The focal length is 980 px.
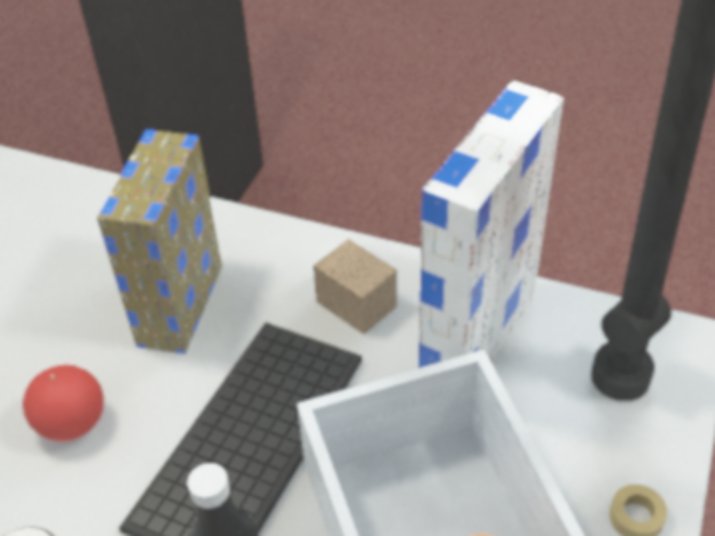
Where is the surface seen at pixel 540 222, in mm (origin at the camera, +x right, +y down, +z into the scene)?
(211, -52, 1113)

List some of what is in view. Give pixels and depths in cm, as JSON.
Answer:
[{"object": "box", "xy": [355, 285], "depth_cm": 115.1}]

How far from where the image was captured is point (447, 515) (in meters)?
1.010

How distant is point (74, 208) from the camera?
4.463 feet

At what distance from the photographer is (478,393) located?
1027mm

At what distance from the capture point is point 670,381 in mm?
1121

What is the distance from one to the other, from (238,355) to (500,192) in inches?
16.06

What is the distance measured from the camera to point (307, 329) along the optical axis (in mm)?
1196

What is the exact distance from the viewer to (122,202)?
1048 mm

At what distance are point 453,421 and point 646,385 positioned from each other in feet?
0.741

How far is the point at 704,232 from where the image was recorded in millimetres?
2494

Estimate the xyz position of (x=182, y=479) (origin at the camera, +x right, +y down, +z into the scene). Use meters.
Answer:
(-0.182, 0.221, 1.037)

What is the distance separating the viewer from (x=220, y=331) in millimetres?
1198
